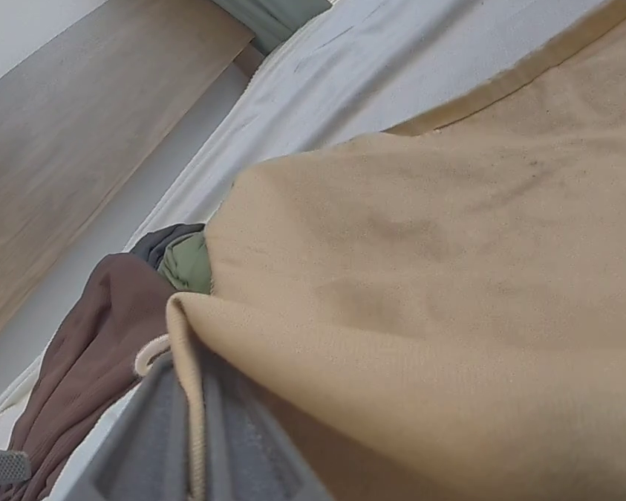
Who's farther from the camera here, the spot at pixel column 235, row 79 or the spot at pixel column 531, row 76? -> It would be the spot at pixel column 235, row 79.
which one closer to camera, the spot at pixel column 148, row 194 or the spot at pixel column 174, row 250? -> That would be the spot at pixel column 174, row 250.
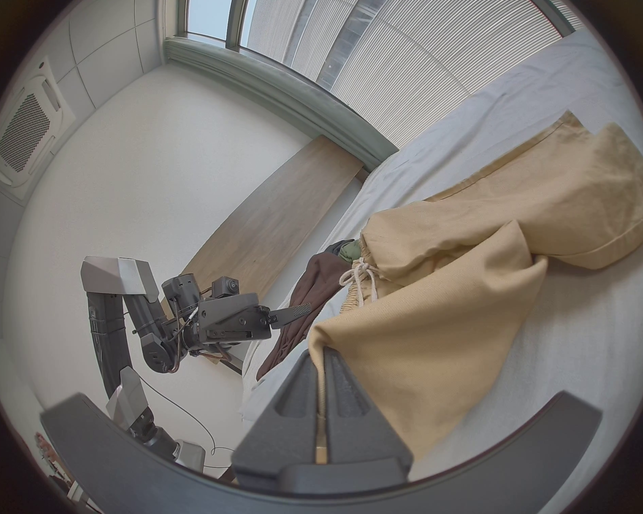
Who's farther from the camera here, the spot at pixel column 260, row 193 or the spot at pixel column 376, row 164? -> It would be the spot at pixel column 376, row 164.
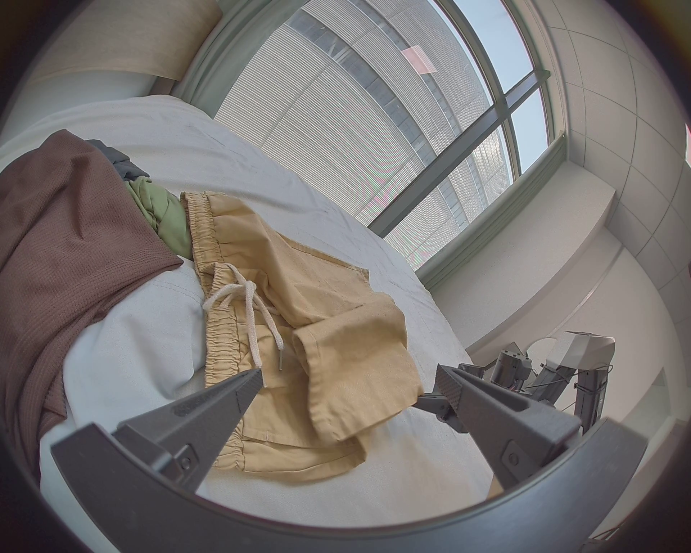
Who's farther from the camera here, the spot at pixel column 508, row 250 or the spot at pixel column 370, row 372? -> It would be the spot at pixel column 508, row 250.
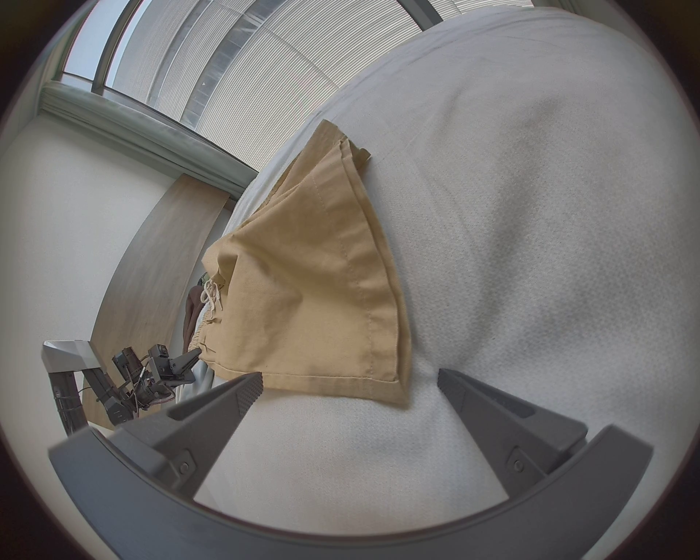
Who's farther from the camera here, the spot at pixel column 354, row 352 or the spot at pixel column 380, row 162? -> It would be the spot at pixel column 380, row 162.
